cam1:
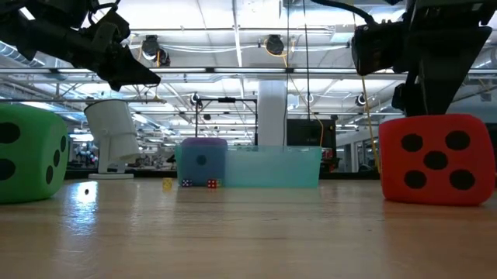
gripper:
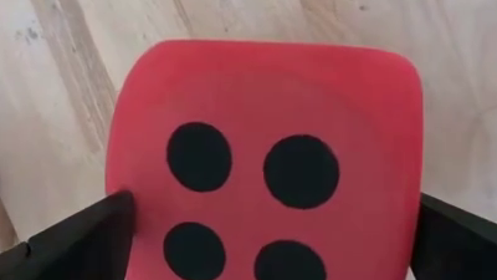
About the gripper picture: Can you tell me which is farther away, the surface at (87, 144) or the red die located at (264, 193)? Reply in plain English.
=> Probably the surface at (87, 144).
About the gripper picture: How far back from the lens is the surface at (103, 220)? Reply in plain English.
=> It's roughly 8.5 centimetres from the lens.
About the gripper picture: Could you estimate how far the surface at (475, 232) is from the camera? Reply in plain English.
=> About 8.1 centimetres from the camera.
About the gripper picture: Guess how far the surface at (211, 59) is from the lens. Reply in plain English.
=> 9.1 centimetres or so.
